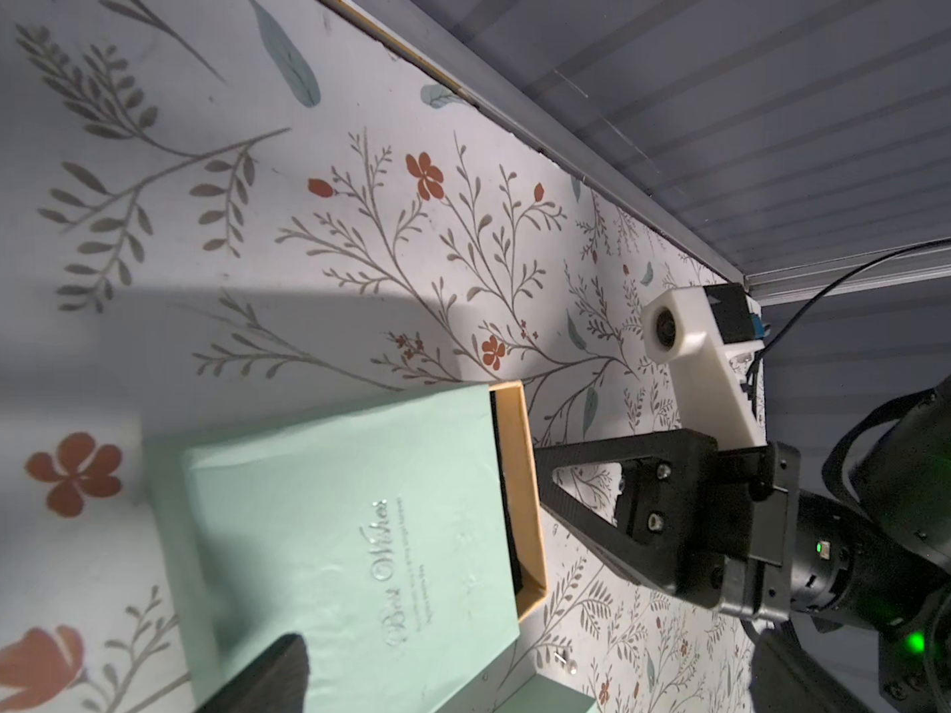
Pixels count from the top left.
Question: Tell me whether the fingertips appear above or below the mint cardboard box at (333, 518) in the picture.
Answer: The fingertips appear below the mint cardboard box at (333, 518) in the picture.

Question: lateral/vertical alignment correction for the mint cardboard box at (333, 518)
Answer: Move the gripper 5.0 cm left and 1.0 cm up.

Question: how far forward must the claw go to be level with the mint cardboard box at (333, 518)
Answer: About 2.8 cm, forward only.

